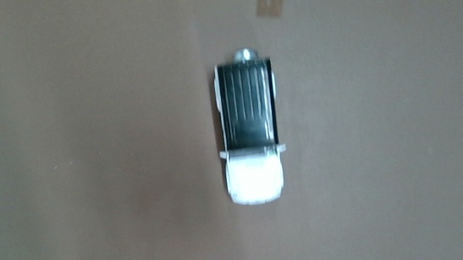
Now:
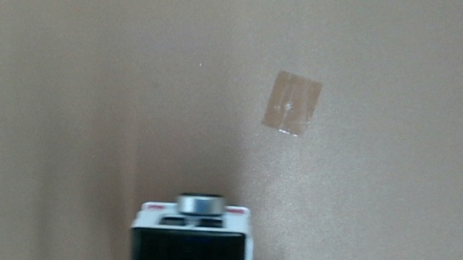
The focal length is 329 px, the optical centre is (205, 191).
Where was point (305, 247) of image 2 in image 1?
[295, 80]
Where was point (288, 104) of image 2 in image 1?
[268, 0]
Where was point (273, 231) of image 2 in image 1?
[276, 75]
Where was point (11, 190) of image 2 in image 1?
[131, 91]
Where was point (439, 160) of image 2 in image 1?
[361, 9]
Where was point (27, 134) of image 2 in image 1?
[132, 58]
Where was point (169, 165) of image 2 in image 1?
[211, 54]
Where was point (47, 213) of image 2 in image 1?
[154, 98]
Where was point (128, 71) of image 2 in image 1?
[176, 8]
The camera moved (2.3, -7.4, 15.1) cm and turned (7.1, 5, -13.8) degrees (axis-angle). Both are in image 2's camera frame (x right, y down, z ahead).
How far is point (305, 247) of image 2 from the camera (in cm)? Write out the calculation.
Match in image 1: (295, 80)
Lens distortion: small
Corrected for the turn = (295, 80) rotated by (-7.1, -5, 13.8) degrees = (281, 145)
Disparity in y = 145 − 247 = -102 px
Pixels from centre = 145 − 191 = -46 px
Depth = (focal length × move down − pixels from centre × move ahead) ÷ disparity = (329 × (-7.4) − (-46) × 15.1) ÷ (-102) = (-2434.6 − (-694.6)) ÷ (-102) = -1740 ÷ (-102) = 17.1 cm
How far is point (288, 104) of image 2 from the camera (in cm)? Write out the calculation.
Match in image 1: (268, 0)
Lens distortion: small
Corrected for the turn = (268, 0) rotated by (-7.1, -5, 13.8) degrees = (272, 69)
Disparity in y = 69 − 104 = -35 px
Pixels from centre = 69 − 191 = -122 px
Depth = (focal length × move down − pixels from centre × move ahead) ÷ disparity = (329 × (-7.4) − (-122) × 15.1) ÷ (-35) = (-2434.6 − (-1842.2)) ÷ (-35) = -592.4 ÷ (-35) = 16.9 cm
